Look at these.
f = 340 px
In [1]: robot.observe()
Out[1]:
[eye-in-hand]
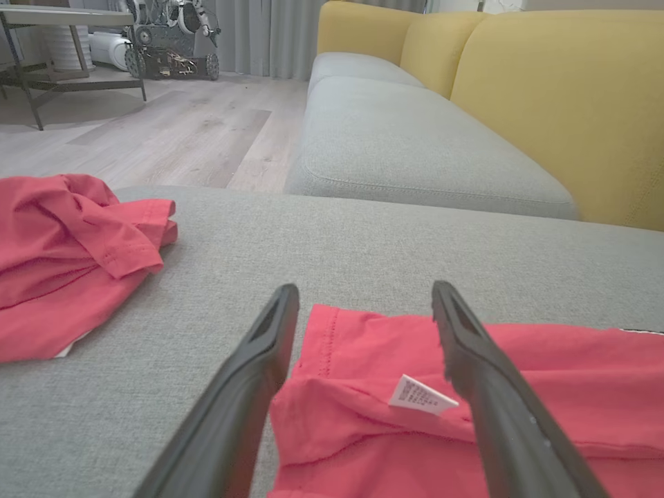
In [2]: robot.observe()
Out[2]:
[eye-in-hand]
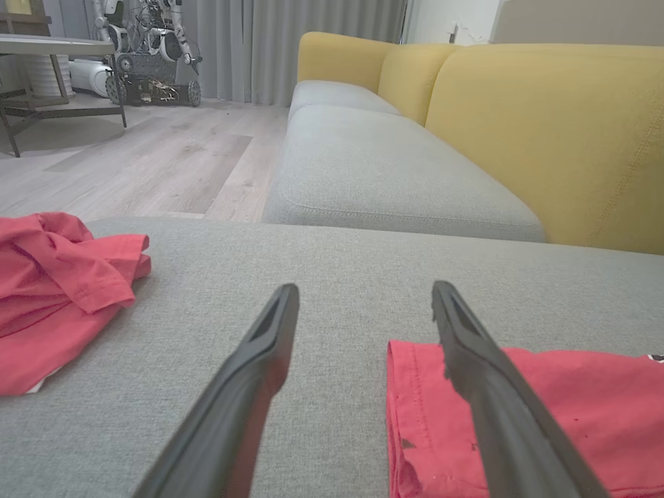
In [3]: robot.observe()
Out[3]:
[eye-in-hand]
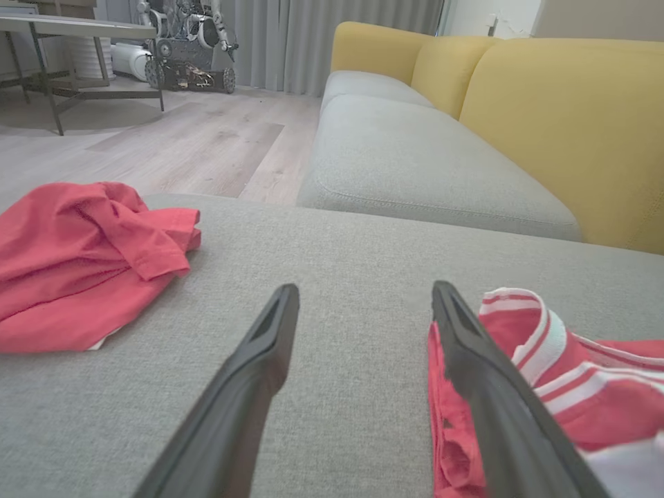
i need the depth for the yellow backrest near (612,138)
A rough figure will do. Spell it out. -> twenty-five inches
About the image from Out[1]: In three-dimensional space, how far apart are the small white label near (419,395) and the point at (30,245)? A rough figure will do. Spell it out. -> ten inches
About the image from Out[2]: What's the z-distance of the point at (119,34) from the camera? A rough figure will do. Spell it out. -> one hundred sixteen inches
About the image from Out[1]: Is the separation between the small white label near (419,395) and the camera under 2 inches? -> no
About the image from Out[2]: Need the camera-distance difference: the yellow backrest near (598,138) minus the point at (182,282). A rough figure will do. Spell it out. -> eleven inches
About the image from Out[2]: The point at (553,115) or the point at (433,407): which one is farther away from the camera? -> the point at (553,115)
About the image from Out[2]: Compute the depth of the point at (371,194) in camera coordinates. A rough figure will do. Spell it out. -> twenty-five inches
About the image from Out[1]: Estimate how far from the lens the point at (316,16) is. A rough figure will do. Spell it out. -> one hundred twenty-six inches
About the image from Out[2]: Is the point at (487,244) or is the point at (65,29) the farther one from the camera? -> the point at (65,29)
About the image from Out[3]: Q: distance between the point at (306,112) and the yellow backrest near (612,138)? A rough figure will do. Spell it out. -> ninety-seven inches
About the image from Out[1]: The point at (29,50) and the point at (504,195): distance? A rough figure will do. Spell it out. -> one hundred thirty-three inches
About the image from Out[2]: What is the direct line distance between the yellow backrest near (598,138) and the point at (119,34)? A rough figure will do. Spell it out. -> one hundred forty-two inches
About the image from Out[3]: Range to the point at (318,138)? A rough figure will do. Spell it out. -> thirty-six inches
